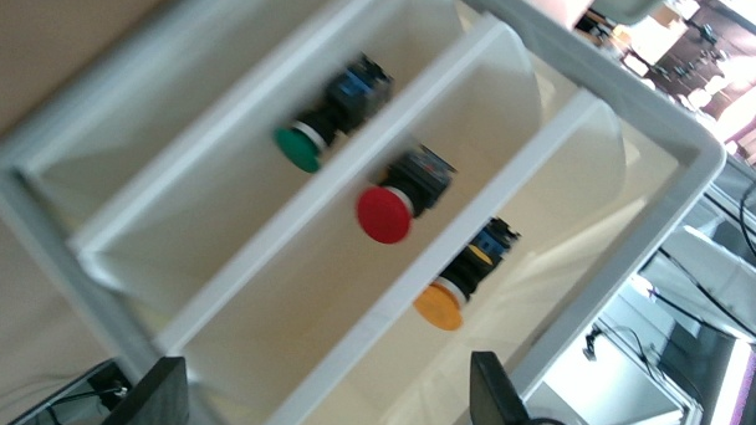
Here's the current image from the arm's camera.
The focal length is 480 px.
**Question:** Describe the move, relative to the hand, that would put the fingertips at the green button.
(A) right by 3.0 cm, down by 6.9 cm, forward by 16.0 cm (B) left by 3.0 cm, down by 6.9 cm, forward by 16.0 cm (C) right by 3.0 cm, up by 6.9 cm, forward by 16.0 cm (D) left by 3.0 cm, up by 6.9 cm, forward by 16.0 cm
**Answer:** D

